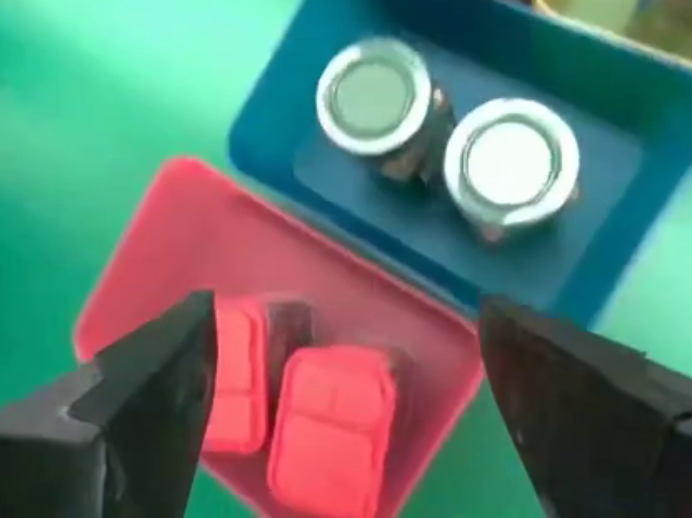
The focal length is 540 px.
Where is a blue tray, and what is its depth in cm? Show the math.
Location: (636, 104)
Edge pixels: (397, 264), (538, 15)
Size in the image = sqrt((538 - 397)^2 + (264 - 15)^2) = 286 px
Physical size: about 13.7 cm
Distance = focal length * physical size / size in the image = 540 * 13.7 / 286 = 25.9 cm
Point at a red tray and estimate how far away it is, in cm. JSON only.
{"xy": [210, 240], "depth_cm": 33.8}
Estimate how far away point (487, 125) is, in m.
0.190
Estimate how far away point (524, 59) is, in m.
0.273
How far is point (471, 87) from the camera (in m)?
0.294
